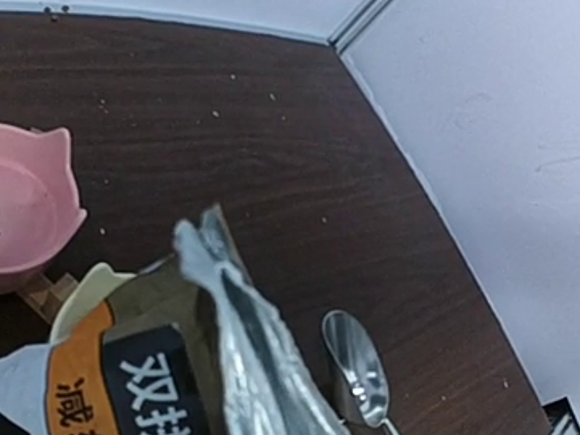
For this image, determine the depth of the surface at (182, 340).
A. 34 cm B. 10 cm C. 19 cm
B. 10 cm
For this image, determine the depth of the surface at (364, 427).
A. 23 cm B. 48 cm C. 206 cm D. 99 cm
B. 48 cm
For this image, determine the depth of the surface at (358, 16).
A. 223 cm B. 89 cm C. 141 cm D. 56 cm
B. 89 cm
For this image, determine the depth of the surface at (277, 343).
A. 19 cm B. 38 cm C. 10 cm D. 73 cm
C. 10 cm
